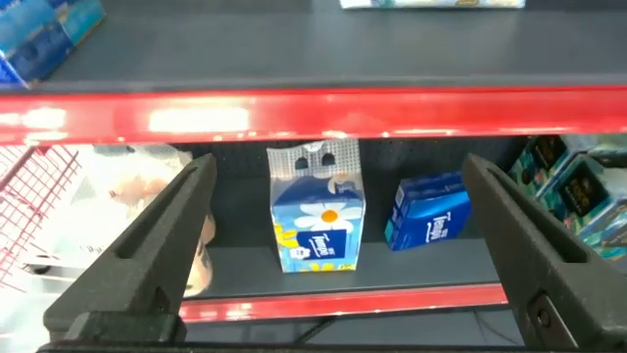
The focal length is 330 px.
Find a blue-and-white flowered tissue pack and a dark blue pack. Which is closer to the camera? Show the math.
Blue-and-white flowered tissue pack: at (315, 211), depth ≈ 45.9 cm
Dark blue pack: at (431, 211), depth ≈ 54.1 cm
Depths: 45.9 < 54.1
Answer: blue-and-white flowered tissue pack
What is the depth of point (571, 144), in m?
0.540
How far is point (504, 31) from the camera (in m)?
0.323
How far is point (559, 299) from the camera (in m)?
0.075
